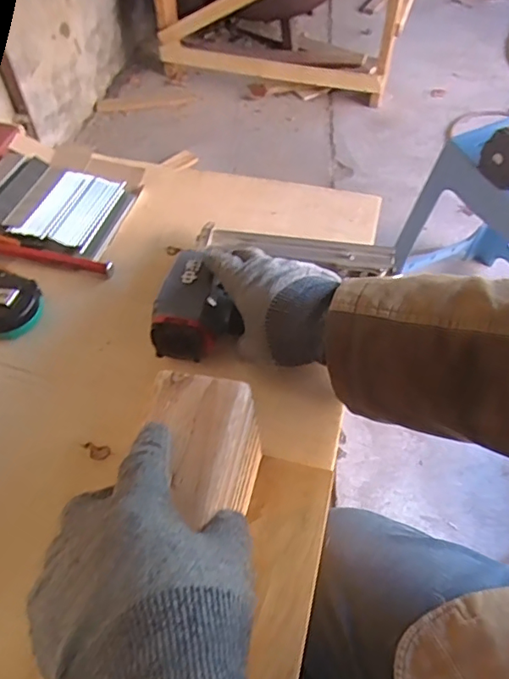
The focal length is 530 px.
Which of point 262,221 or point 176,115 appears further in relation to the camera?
point 176,115

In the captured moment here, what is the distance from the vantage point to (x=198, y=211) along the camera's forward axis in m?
0.633

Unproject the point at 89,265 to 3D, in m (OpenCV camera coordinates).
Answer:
(-0.180, -0.080, 0.567)

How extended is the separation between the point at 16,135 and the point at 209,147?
1.029 meters

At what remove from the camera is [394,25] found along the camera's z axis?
4.778 feet

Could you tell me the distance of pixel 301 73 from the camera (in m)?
1.604

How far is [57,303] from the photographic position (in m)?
0.548

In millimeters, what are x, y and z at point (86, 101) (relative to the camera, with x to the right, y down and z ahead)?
(-523, -738, 1645)

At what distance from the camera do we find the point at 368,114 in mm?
1595

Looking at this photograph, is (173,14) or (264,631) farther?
(173,14)

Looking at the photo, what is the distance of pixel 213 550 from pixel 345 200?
493mm

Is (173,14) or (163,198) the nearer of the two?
(163,198)

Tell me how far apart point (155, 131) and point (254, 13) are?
540mm

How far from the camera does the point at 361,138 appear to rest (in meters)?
1.557

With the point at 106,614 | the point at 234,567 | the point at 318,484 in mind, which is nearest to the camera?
the point at 106,614

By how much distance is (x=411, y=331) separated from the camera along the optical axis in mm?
360

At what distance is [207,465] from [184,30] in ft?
5.494

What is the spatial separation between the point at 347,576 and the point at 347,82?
148.0 centimetres

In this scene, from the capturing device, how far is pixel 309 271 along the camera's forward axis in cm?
44.8

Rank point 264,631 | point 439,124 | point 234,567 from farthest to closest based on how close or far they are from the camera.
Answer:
point 439,124 → point 264,631 → point 234,567

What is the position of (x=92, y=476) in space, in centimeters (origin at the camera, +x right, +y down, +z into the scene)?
(-13.9, 11.8, 44.0)

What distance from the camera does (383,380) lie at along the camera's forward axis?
37.6cm

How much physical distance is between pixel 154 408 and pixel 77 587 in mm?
135
